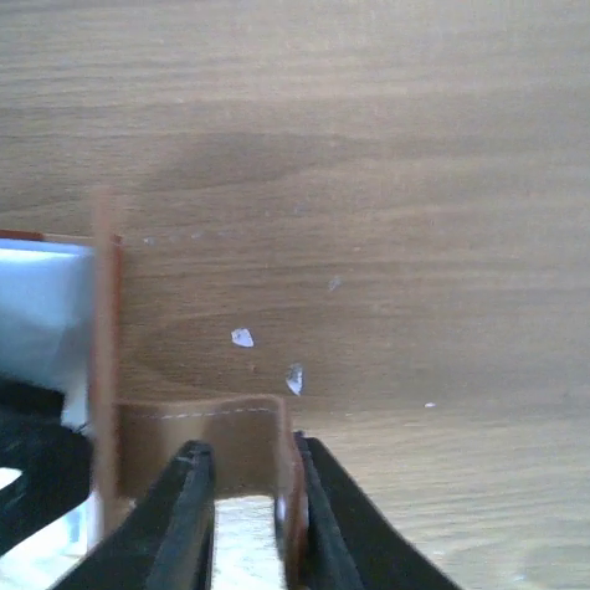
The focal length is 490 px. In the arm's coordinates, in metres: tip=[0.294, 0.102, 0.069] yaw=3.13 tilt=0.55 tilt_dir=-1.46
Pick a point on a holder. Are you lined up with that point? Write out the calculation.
Holder: at (186, 450)
Where the gripper would land: (267, 419)
Offset right in the image ~ -0.010 m
Offset up in the image ~ 0.006 m, ignoring height (the point only appears below the landing spot because of the viewpoint)
Image right, in the arm's axes = (cos(yaw), sin(yaw)) = (cos(3.13), sin(3.13)) = (-1.000, 0.012)
Image up, in the arm's axes = (-sin(yaw), cos(yaw)) = (-0.012, -1.000)
Move = offset right * image right + offset up * image up = -0.010 * (-1.000, 0.012) + 0.006 * (-0.012, -1.000) = (0.010, -0.006) m
Target = tip + move = (0.294, 0.102) + (0.010, -0.006) = (0.304, 0.096) m
Length of the move = sqrt(0.010**2 + (-0.006)**2) = 0.012 m
Lined up (within 0.02 m)? 0.012 < 0.02, so yes
